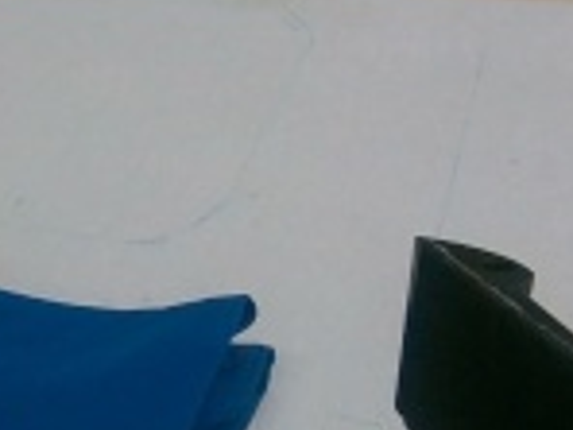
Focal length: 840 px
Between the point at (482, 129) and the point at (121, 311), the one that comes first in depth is the point at (121, 311).
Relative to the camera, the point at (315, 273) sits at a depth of 27.3 cm.
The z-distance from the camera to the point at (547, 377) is 8.5 cm.
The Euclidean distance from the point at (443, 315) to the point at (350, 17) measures 32.0 cm.
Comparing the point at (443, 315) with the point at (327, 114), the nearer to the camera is the point at (443, 315).
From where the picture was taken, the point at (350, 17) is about 40.8 cm away.
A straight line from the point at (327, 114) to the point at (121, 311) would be 12.9 cm long.
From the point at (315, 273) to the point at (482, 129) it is 9.7 cm.
